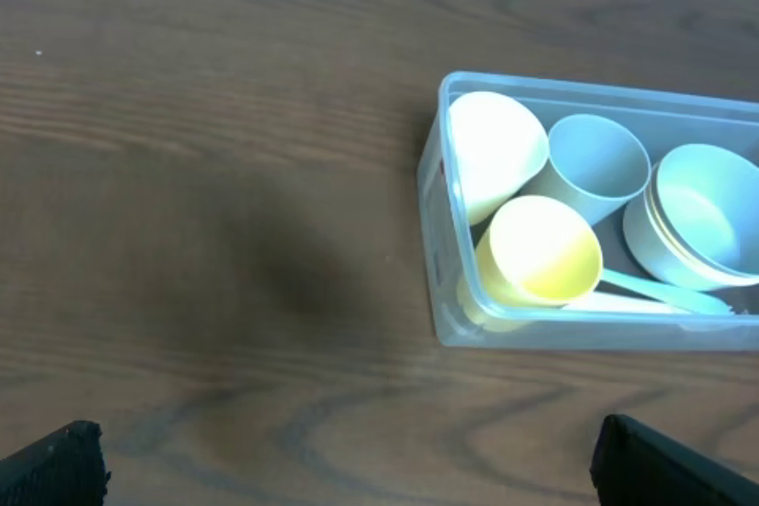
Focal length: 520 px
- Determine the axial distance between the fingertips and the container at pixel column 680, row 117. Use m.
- 0.341 meters along the approach axis.
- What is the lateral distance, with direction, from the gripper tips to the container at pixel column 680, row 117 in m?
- Looks like 0.270 meters right.
